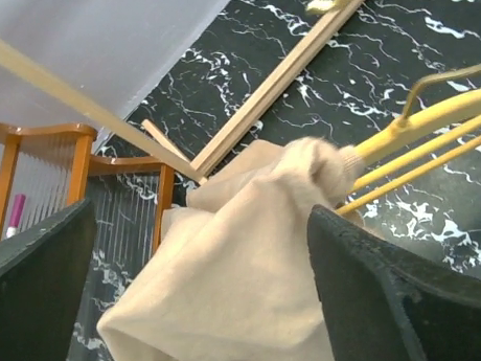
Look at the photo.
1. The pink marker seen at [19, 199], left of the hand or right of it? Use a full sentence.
Relative to my fingers, the pink marker seen at [19, 199] is on my left.
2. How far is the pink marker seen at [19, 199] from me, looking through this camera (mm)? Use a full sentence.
The pink marker seen at [19, 199] sits 508 millimeters from the camera.
